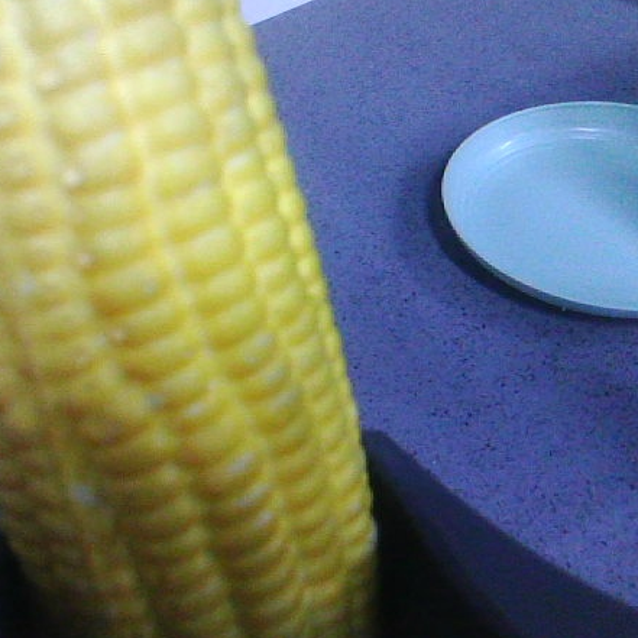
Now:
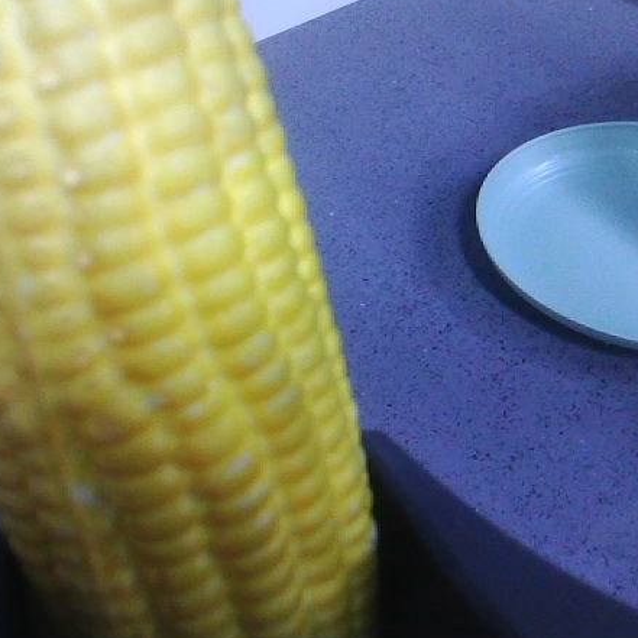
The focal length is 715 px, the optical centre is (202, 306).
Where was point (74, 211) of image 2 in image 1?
moved
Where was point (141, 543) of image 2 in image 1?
moved
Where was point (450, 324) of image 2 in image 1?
[415, 293]
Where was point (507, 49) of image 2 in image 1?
[480, 36]
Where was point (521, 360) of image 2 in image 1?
[481, 325]
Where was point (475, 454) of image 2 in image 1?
[434, 411]
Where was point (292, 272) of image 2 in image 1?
moved
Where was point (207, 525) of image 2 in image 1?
moved
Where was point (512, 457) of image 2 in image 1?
[469, 413]
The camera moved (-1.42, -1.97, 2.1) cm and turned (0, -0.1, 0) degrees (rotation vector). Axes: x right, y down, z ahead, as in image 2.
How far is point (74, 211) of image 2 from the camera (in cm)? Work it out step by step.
In image 1: it moved, so can't triangulate
Depth ≈ 6.9 cm
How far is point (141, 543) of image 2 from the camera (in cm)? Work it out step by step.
In image 1: it moved, so can't triangulate
Depth ≈ 8.0 cm
